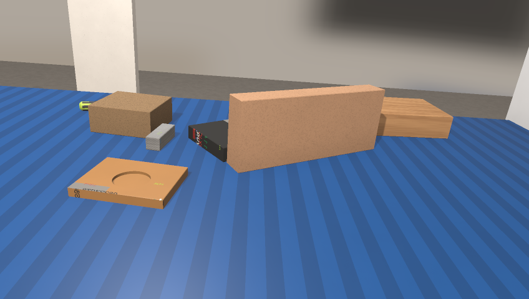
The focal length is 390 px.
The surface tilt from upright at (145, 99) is 90°.
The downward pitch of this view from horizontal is 22°.
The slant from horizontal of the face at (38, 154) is 0°.
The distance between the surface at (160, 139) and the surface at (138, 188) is 13.6 centimeters.
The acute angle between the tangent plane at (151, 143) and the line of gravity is 0°.
